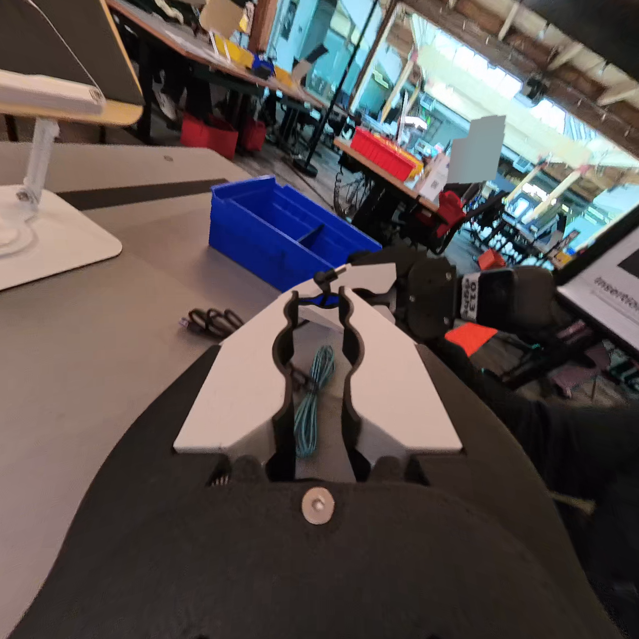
Q: Please report the distance between the lens and the point at x=475, y=346. Answer in inches. Answer in a sentence.
A: The range from the camera to the point at x=475, y=346 is 66.4 in.
Q: Distance of the point at x=597, y=65 from the lens (inches)? Answer in a sentence.
A: The distance between the lens and the point at x=597, y=65 is 172.3 in.
Q: distance from the point at x=597, y=65 to the point at x=375, y=485 (inches)? Answer in a sentence.
A: The point at x=597, y=65 and the point at x=375, y=485 sit about 296.5 in from each other.
